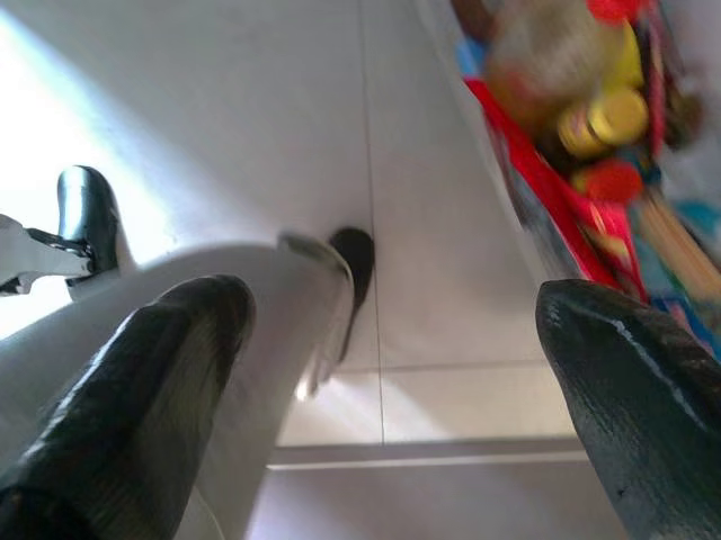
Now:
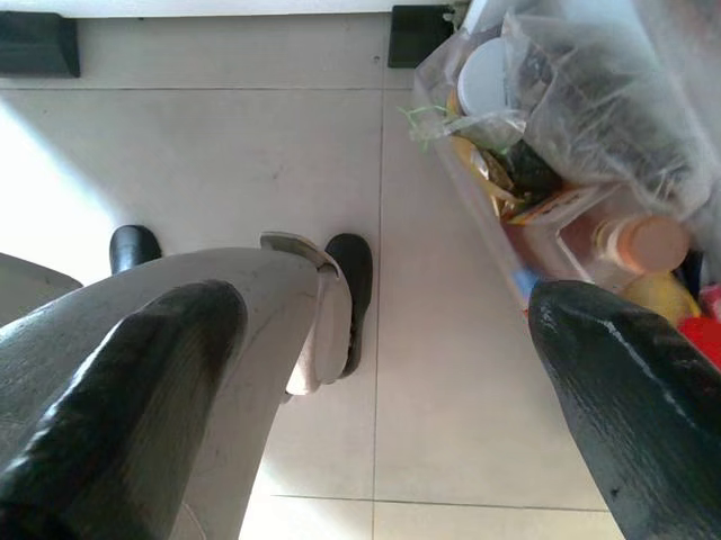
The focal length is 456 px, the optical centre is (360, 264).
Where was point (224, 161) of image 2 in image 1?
[190, 18]
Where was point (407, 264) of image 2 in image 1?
[390, 109]
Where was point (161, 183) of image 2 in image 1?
[125, 48]
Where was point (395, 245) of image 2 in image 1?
[376, 90]
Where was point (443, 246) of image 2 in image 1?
[425, 85]
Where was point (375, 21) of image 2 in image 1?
out of view
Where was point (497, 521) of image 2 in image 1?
[508, 370]
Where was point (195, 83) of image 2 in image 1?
out of view
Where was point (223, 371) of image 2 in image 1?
on the gripper
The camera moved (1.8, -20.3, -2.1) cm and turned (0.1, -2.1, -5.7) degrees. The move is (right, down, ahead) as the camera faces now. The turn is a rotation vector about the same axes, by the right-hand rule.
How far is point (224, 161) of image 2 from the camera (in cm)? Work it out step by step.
In image 1: (190, 18)
Lens distortion: small
Corrected for the turn = (190, 18) rotated by (-0.1, 2.1, 5.7) degrees = (234, 7)
Disparity in y = 7 - 161 = -154 px
Pixels from centre = 7 - 264 = -257 px
Depth = (focal length * move down - pixels from centre * move ahead) / disparity = (456 * (-20.3) - (-257) * (-2.1)) / (-154) = (-9256.8 - 539.7) / (-154) = -9796.5 / (-154) = 63.6 cm
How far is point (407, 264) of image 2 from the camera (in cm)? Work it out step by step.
In image 1: (390, 109)
Lens distortion: small
Corrected for the turn = (390, 109) rotated by (-0.1, 2.1, 5.7) degrees = (422, 114)
Disparity in y = 114 - 264 = -150 px
Pixels from centre = 114 - 264 = -150 px
Depth = (focal length * move down - pixels from centre * move ahead) / disparity = (456 * (-20.3) - (-150) * (-2.1)) / (-150) = (-9256.8 - 315) / (-150) = -9571.8 / (-150) = 63.8 cm
